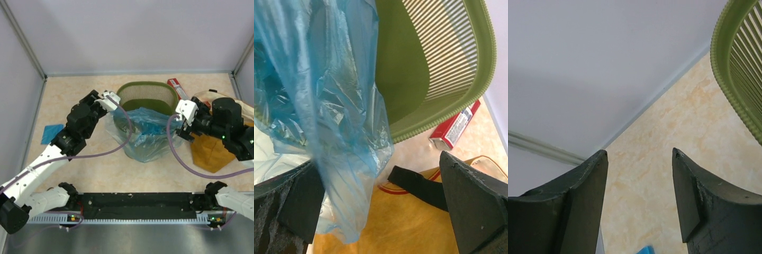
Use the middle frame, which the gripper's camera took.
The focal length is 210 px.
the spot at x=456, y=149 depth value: 565 millimeters
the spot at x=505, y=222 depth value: 65 millimeters
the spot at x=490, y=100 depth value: 655 millimeters
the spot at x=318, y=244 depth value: 376 millimeters
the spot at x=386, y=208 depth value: 331 millimeters
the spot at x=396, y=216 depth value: 312 millimeters
